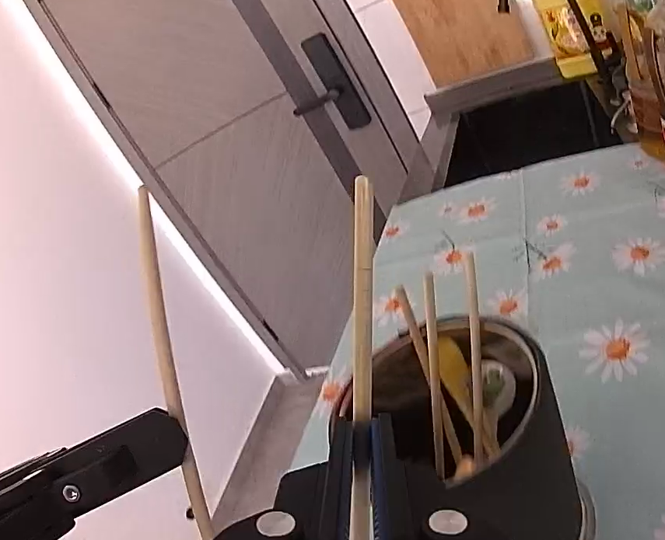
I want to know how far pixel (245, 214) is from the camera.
1.582 metres
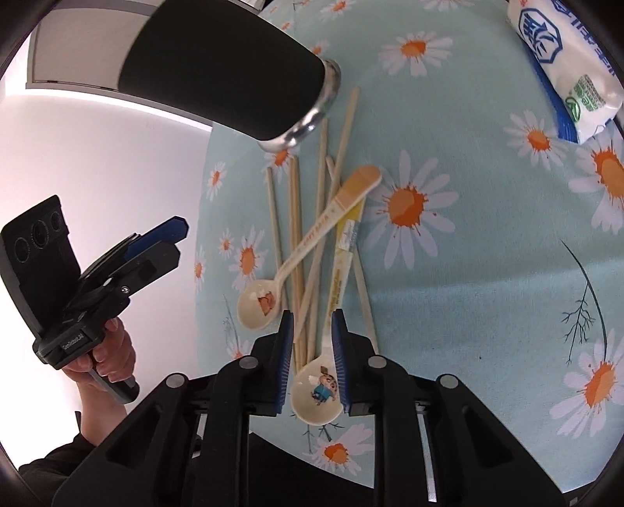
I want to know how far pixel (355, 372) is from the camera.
0.077 metres
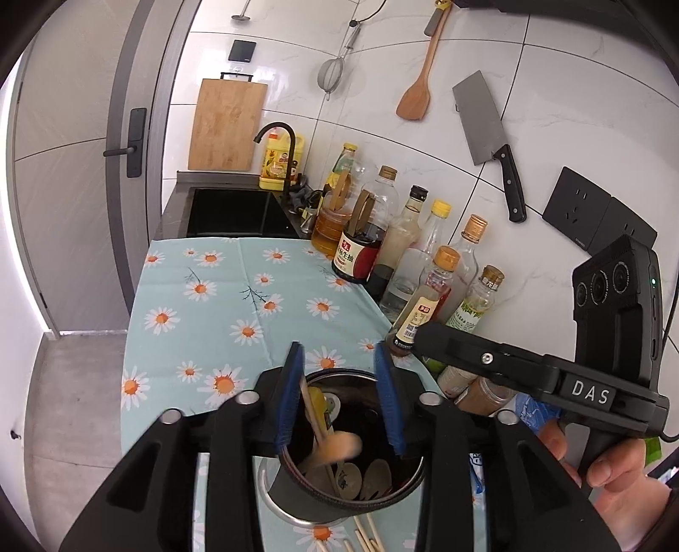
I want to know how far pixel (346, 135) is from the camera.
0.745 metres
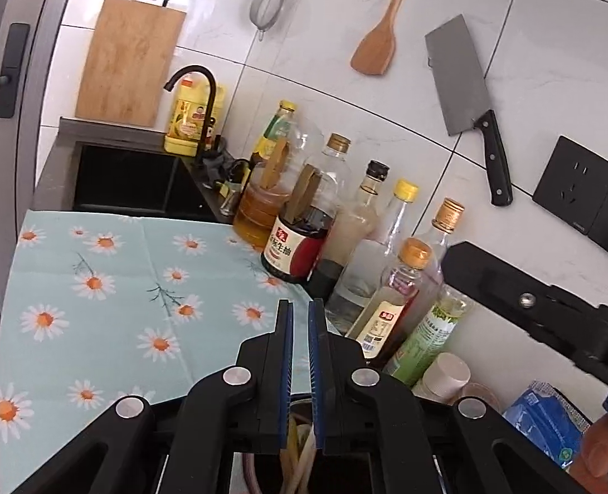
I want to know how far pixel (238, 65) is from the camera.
0.977 metres
